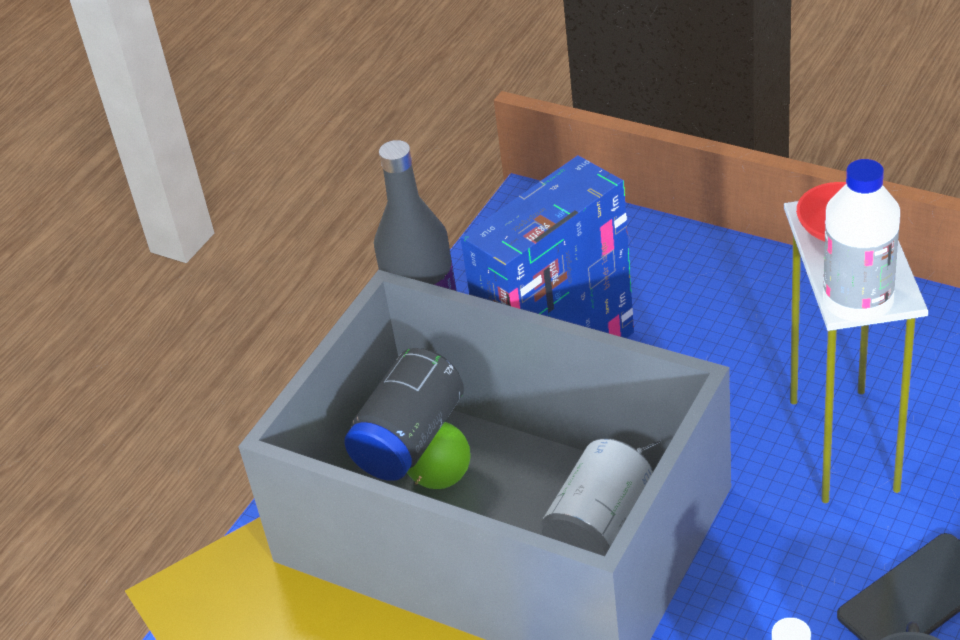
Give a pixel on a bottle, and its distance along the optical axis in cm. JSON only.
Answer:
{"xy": [861, 245], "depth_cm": 145.2}

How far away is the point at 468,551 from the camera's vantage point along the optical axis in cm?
153.7

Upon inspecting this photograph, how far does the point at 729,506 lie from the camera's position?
67.30 inches

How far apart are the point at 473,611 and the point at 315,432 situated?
0.244m

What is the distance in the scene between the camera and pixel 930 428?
175.4 cm

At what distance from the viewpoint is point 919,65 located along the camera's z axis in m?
3.586

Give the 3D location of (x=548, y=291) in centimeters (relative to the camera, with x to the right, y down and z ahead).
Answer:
(6.9, -2.9, 175.1)

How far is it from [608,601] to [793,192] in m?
0.628

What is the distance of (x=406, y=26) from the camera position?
12.789 ft

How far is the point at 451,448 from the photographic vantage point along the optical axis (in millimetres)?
1721

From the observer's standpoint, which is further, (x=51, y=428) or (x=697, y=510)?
(x=51, y=428)

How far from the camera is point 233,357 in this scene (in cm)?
317.6

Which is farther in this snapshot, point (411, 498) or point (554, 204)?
point (554, 204)

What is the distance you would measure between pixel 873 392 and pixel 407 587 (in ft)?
1.753

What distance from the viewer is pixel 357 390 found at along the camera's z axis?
1.760 m

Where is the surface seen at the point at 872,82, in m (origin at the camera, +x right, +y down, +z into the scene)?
(0.805, -0.487, 3.561)

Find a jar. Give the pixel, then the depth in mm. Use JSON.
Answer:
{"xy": [404, 414], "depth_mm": 1656}

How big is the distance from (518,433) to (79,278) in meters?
1.793

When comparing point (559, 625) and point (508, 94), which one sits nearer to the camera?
point (559, 625)
